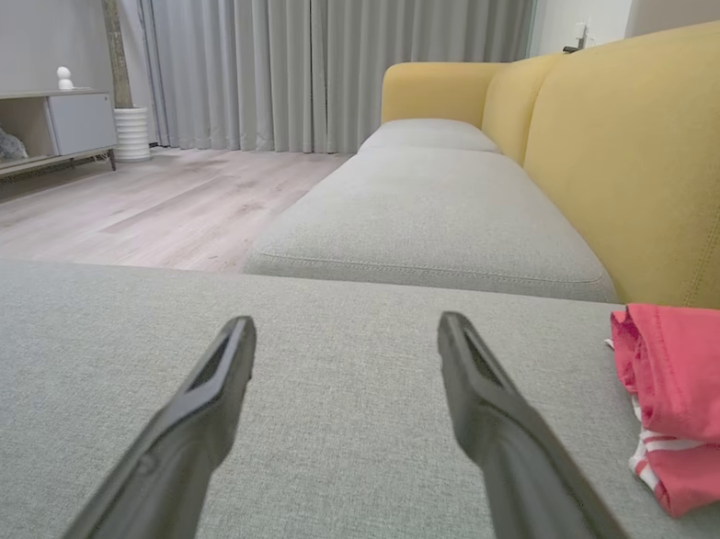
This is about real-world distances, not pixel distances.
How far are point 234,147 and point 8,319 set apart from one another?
373.4 cm

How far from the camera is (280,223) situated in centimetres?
75.4

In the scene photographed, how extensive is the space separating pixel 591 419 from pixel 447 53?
356.6cm

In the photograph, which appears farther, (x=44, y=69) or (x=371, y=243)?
(x=44, y=69)

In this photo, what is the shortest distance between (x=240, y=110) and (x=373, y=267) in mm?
3519

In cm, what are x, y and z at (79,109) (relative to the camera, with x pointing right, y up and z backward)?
(-160.9, 92.0, -255.6)

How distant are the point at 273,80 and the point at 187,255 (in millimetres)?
2529

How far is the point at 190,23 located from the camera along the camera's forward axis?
11.669 ft

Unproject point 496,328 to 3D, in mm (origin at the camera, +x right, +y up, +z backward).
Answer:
(115, -50, -385)

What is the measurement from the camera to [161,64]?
3.698m

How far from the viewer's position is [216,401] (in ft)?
0.265

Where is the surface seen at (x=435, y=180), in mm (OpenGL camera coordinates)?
(163, 194, -1006)

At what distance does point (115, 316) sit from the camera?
37.6 centimetres

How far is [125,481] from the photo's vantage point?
2.48 inches

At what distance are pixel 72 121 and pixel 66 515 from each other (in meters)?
2.918

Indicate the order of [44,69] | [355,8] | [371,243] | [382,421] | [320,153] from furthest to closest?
[320,153] > [355,8] > [44,69] > [371,243] > [382,421]

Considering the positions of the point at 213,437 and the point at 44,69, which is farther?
the point at 44,69

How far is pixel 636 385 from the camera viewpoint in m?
0.267

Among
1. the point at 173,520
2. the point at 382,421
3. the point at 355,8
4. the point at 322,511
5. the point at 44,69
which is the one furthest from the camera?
the point at 355,8

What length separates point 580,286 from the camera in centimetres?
61.6

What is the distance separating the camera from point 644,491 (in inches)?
9.08

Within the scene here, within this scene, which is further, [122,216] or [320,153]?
[320,153]

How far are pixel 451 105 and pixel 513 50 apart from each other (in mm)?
1046
